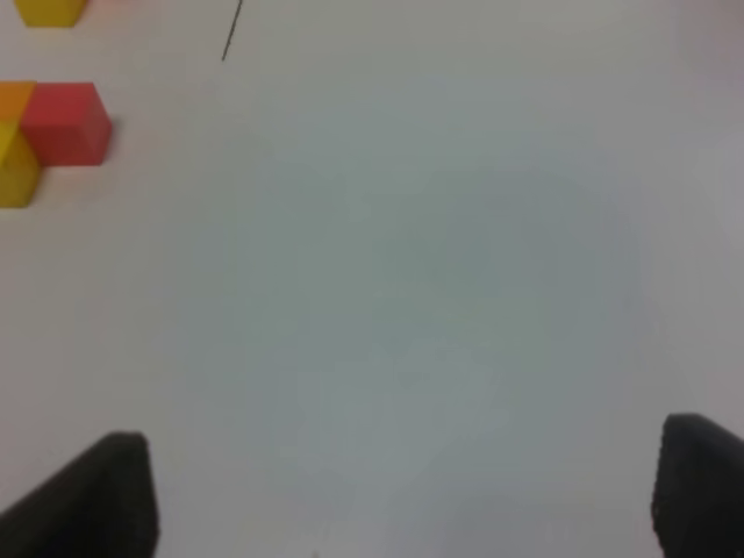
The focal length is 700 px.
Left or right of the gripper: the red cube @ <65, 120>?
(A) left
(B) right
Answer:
(A)
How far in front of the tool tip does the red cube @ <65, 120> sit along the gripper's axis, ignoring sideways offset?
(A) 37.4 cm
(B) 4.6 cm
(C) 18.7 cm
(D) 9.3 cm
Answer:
(A)
